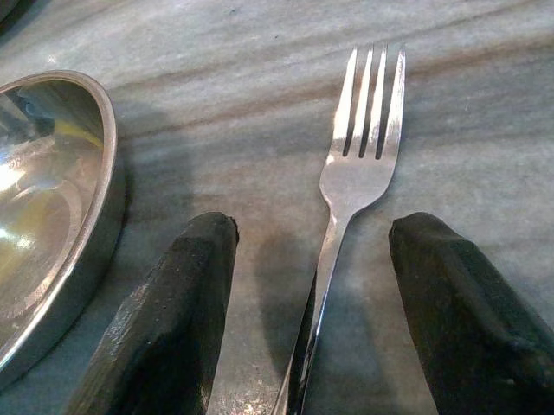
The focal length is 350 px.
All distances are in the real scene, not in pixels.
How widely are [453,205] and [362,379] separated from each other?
2.17 inches

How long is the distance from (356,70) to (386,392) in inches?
4.34

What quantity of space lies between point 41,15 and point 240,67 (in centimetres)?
20.0

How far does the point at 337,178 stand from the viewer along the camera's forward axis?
0.378 ft

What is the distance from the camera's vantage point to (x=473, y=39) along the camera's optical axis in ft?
0.415

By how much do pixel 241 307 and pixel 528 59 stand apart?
0.123 meters

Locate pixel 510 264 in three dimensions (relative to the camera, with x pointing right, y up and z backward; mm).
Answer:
(60, -16, -90)

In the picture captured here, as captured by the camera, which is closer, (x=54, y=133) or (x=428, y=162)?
(x=428, y=162)

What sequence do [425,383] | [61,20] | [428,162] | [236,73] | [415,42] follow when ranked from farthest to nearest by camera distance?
[61,20]
[236,73]
[415,42]
[428,162]
[425,383]

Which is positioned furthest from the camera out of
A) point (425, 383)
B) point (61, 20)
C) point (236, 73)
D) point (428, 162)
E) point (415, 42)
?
point (61, 20)

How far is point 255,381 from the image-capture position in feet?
0.320

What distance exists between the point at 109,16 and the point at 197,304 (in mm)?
229

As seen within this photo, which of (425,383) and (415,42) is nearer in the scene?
(425,383)

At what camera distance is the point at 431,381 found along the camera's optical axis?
3.06 inches

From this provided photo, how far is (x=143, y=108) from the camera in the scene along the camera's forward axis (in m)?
0.169

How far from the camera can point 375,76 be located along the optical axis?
0.132 metres

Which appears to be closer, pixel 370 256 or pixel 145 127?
pixel 370 256

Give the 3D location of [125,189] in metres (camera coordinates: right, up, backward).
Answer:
(-0.063, 0.005, -0.146)

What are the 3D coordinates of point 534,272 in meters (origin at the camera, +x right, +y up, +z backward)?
(0.064, -0.017, -0.087)

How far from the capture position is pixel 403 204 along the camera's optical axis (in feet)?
0.352

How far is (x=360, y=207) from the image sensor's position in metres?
0.108

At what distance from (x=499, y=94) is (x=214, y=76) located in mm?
114

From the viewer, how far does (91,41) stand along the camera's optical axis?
0.716 feet
